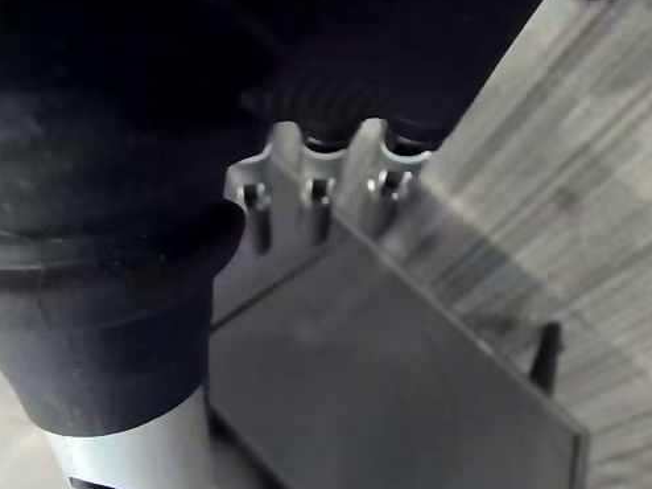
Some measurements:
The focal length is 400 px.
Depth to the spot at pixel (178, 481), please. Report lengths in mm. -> approximately 65 millimeters
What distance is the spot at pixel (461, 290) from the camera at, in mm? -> approximately 766 millimeters
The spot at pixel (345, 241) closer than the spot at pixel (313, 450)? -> no
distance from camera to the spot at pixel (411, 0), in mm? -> approximately 70 millimeters
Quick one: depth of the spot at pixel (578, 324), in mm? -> approximately 680 millimeters
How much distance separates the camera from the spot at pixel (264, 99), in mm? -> approximately 72 millimeters
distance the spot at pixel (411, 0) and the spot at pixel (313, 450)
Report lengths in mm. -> approximately 339 millimeters
